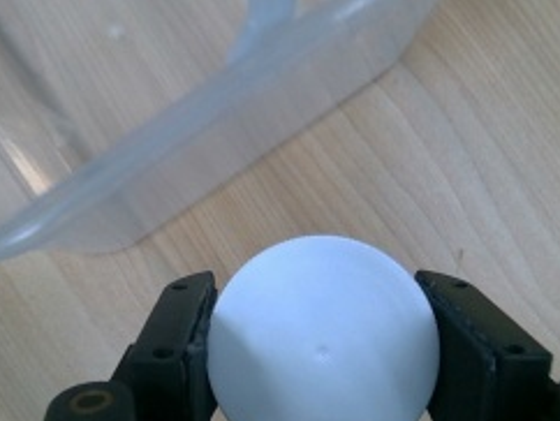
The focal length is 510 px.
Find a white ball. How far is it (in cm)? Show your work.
Pixel: (322, 334)
Edges: (209, 351), (438, 351)
Apparent size = 438 - 209 = 229 px
True size ≈ 3.8 cm
Depth = focal length · true size / apparent size = 510 · 3.8 / 229 = 8.5 cm
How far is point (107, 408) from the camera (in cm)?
6.6
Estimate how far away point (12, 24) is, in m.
0.20
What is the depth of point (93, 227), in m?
0.20
